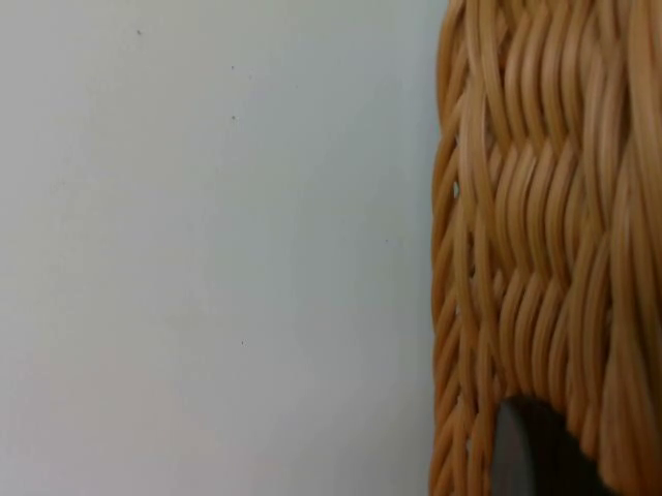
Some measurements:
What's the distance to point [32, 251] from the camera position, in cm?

Maybe 18.9 centimeters.

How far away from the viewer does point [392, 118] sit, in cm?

Maybe 25.5 centimeters.

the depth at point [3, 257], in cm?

I'd estimate 18.5 centimeters.

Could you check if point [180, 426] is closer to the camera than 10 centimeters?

no

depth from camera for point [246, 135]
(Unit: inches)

8.8 inches.

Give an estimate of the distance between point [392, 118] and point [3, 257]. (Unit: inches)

I get 5.9 inches.

